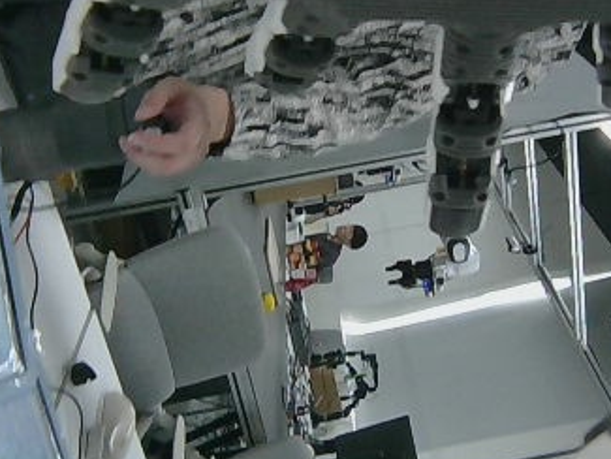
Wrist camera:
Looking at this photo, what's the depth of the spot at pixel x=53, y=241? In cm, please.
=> 117.6cm
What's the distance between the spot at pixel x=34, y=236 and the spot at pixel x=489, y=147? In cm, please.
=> 96.8cm
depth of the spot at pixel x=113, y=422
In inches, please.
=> 47.6in
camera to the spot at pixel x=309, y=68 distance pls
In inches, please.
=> 8.8in
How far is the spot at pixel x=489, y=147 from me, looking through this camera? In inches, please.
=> 8.4in
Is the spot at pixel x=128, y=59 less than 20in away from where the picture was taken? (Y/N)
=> Y
